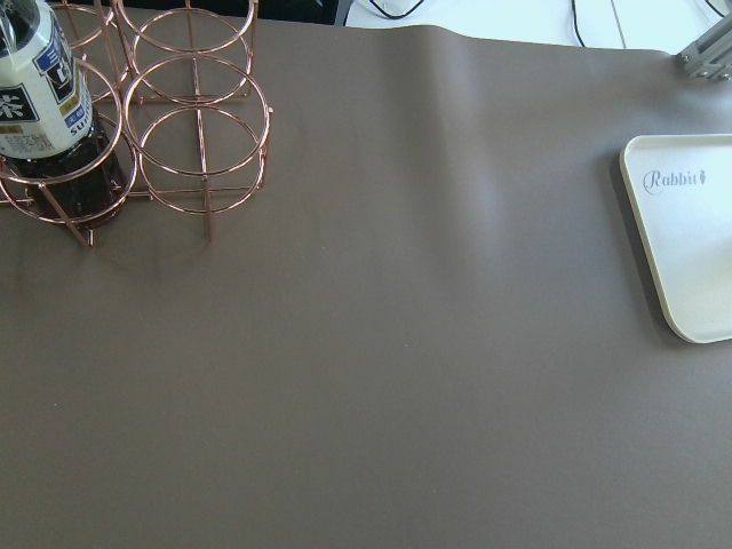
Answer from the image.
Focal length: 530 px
distance from camera to the point at (328, 132) = 481 mm
distance between the point at (466, 66) and the point at (618, 167) = 190 mm
real distance the point at (245, 145) to the point at (117, 528) = 306 mm
sensor-to-point at (466, 66) distance = 541 mm
depth to the point at (618, 167) = 556 mm
